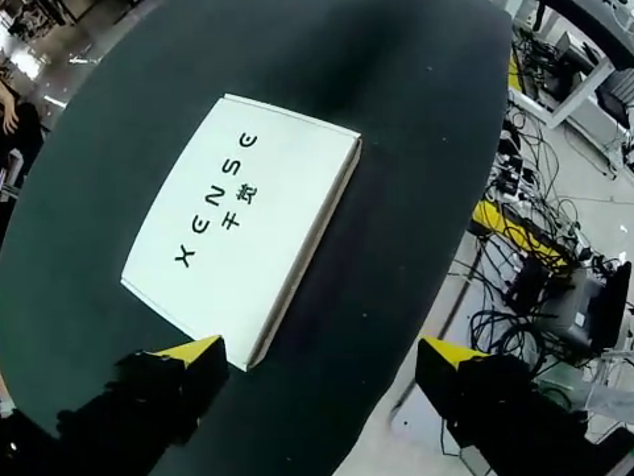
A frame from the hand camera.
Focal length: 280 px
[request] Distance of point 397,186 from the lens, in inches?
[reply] Approximately 9.3 in.
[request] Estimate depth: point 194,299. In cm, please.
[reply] Approximately 19.0 cm.
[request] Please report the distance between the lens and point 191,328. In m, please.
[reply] Approximately 0.186 m.
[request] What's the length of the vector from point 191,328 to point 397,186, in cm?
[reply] Approximately 20.7 cm.
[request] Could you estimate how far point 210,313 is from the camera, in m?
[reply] Approximately 0.187 m.
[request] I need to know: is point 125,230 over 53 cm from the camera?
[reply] No.
